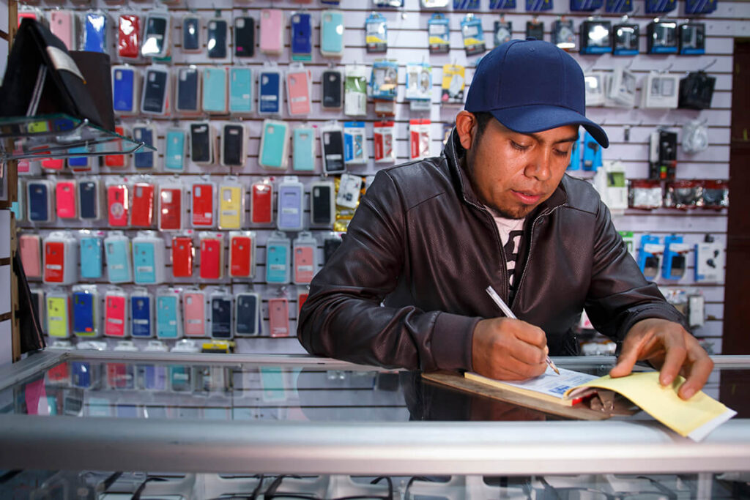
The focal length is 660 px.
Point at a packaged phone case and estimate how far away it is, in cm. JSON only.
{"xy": [290, 205], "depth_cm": 240.1}
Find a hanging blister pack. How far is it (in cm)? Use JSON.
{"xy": [274, 146], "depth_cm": 242.9}
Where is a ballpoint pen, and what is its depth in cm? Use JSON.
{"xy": [513, 316], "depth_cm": 85.2}
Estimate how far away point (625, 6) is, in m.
2.545
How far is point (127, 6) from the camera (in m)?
2.507
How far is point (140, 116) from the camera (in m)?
2.500
